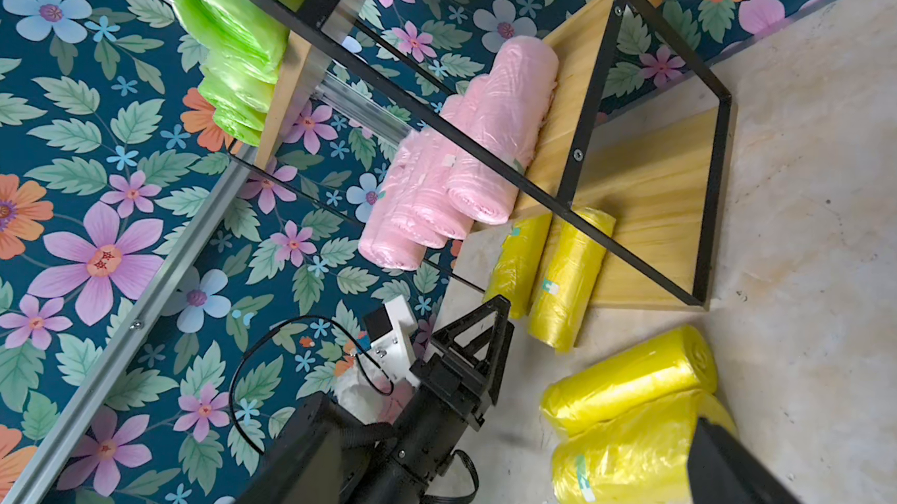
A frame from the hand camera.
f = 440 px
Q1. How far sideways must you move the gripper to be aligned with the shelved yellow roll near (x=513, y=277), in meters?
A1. Something like 0.011 meters right.

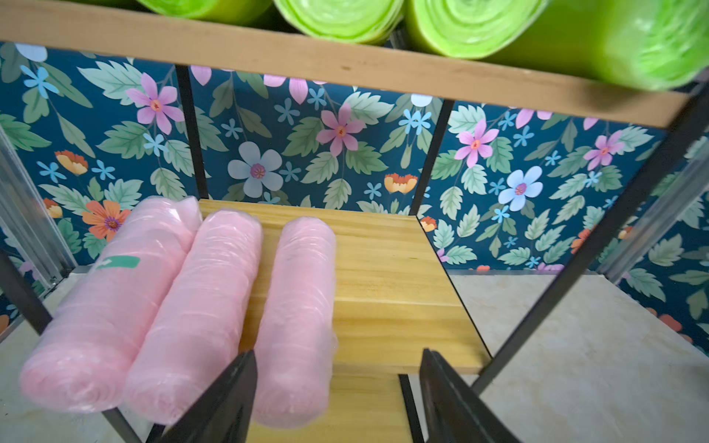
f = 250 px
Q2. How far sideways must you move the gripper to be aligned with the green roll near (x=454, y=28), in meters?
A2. Something like 0.039 meters right.

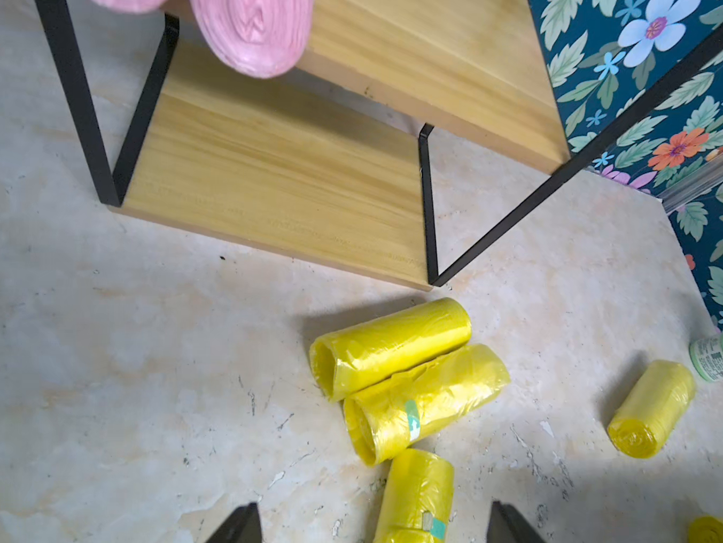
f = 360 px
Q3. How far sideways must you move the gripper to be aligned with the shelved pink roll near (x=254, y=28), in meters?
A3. Something like 0.046 meters left.

